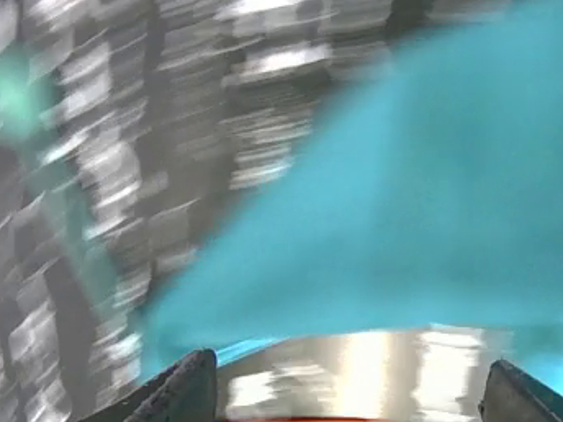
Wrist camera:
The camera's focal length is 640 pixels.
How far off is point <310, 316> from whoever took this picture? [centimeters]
31.2 centimeters

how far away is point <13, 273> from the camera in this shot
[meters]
0.413 meters

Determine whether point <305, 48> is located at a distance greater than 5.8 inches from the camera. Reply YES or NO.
YES

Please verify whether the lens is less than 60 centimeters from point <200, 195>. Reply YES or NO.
YES

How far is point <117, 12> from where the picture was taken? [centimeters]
35.4 centimeters

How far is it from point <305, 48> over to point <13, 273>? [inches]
9.3 inches

